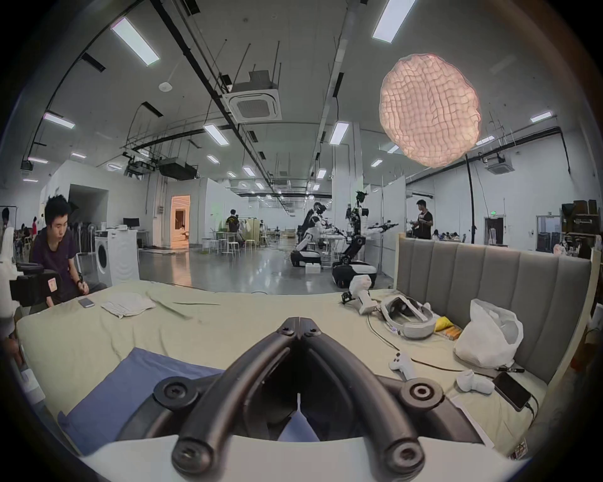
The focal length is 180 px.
Next, the distance between the spot at column 393, row 160 and the spot at column 246, row 267.
1: 3.4 meters 2: 7.0 meters
2: 7.0 meters
What distance separates the spot at column 393, row 160 from the camera?
1: 4.4 meters 2: 6.4 meters
2: 6.4 meters
For the spot at column 432, row 190 and the spot at column 179, row 372, which is farther from the camera?
1: the spot at column 432, row 190 2: the spot at column 179, row 372
1: the spot at column 432, row 190
If I'm looking through this camera, how far away is the spot at column 239, row 121?
1: 1.7 meters 2: 0.9 meters 3: 3.1 meters 4: 5.8 meters
3: 3.1 meters
Depth reading at the spot at column 338, row 195?
1: 4.1 meters 2: 5.9 meters
2: 5.9 meters
What's the camera's distance to the spot at column 158, row 213?
1: 8.7 meters 2: 13.5 meters 3: 5.6 meters
3: 5.6 meters
Distance from the spot at column 338, row 195 to the spot at column 239, row 121?
1: 8.0 meters 2: 3.9 meters
2: 3.9 meters
how far away is the spot at column 246, row 267 from the camera in this shot
1: 3.8 meters 2: 6.0 meters
1: 3.8 meters
